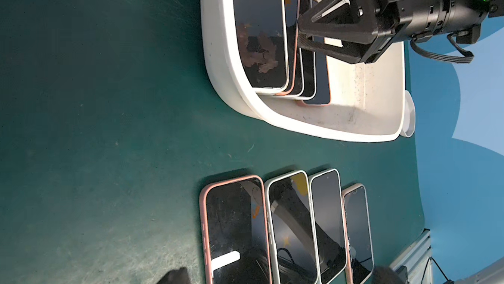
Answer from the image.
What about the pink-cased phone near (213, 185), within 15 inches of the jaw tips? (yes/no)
yes
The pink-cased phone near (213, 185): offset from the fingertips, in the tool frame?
left 2.6 inches, down 2.6 inches and forward 5.1 inches
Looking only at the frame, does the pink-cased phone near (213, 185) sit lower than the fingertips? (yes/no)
no
